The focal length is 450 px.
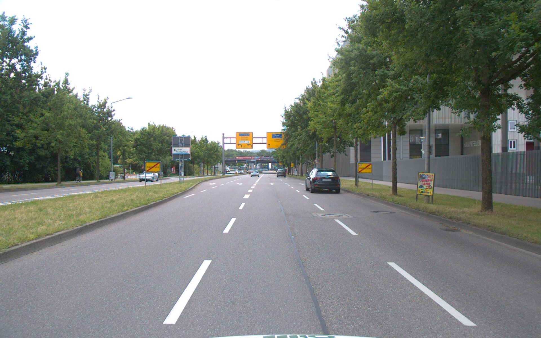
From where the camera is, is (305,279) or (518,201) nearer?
(305,279)

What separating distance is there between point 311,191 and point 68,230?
62.6 ft

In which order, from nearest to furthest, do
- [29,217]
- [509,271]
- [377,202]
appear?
[509,271], [29,217], [377,202]

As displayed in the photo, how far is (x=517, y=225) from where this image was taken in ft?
34.3

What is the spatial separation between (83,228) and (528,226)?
32.8 ft

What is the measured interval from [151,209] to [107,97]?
139 ft

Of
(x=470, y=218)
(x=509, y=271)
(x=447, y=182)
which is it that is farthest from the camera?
(x=447, y=182)

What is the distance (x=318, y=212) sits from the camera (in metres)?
14.9

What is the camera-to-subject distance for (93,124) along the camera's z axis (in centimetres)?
4597

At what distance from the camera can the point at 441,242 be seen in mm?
9242

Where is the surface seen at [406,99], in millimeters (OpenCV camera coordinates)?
(6794, -3311, 23497)

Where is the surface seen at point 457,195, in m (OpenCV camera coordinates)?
(9.53, 1.44, 23.80)

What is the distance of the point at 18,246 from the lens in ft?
24.1

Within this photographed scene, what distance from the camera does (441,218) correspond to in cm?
1325

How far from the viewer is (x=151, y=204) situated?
15914mm

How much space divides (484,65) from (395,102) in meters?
7.51

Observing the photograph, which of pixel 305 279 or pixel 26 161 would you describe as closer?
pixel 305 279

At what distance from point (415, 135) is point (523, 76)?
6523 centimetres

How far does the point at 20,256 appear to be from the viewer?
7.33m

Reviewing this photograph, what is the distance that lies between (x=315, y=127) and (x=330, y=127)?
2509 mm

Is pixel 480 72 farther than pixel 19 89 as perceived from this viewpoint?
No

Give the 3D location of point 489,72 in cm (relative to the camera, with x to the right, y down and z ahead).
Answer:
(642, -267, 1362)

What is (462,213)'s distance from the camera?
42.9 ft
